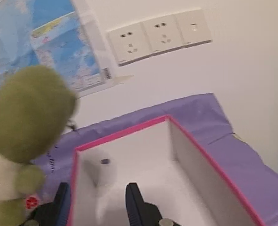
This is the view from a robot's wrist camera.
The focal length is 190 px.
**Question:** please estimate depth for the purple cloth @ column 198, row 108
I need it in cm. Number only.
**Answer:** 48.1

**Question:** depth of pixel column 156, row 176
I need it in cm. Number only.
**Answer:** 33.4

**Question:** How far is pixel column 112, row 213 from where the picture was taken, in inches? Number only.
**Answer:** 10.9

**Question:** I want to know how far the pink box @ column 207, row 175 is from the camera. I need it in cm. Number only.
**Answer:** 22.2

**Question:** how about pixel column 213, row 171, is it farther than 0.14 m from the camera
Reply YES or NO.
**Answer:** YES

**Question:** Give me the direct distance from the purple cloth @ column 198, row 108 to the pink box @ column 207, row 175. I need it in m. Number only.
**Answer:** 0.282

